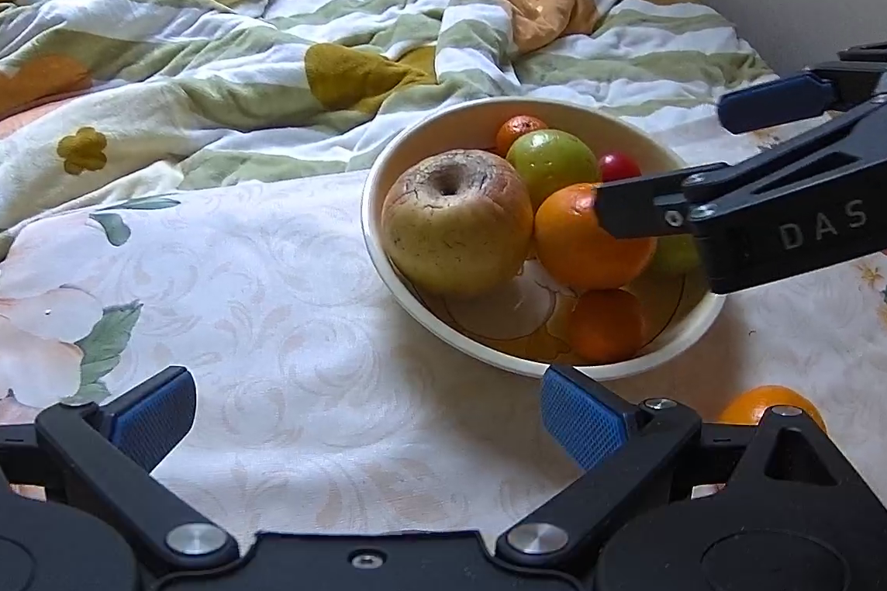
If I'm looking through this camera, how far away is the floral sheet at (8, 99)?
69.0 centimetres
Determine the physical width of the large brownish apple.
6.6 centimetres
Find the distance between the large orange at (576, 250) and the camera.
23.3 centimetres
